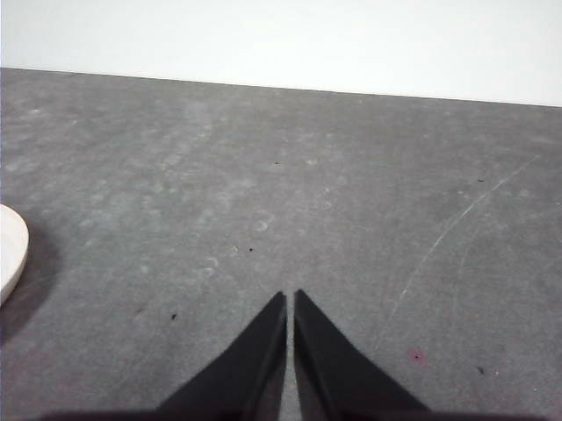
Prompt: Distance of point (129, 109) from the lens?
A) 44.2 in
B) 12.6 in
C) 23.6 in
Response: C

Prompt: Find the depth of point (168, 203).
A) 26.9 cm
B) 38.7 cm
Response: B

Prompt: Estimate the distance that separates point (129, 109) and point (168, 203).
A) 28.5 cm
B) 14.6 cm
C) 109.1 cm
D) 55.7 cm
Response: A

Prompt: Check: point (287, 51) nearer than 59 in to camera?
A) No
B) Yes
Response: B

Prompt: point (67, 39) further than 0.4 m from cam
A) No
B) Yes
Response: B

